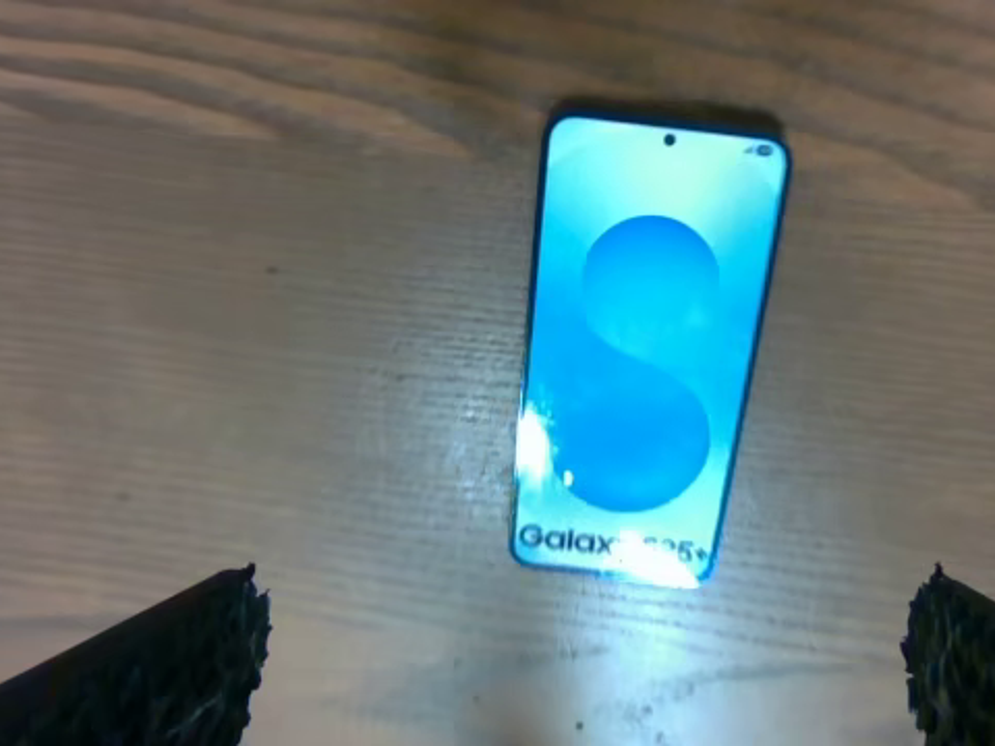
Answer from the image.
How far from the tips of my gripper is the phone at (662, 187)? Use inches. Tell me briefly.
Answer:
Distance from the fingertips to the phone: 5.6 inches.
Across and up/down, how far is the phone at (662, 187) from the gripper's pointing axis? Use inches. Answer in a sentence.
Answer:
Move 0.9 inches right and 1.3 inches up.
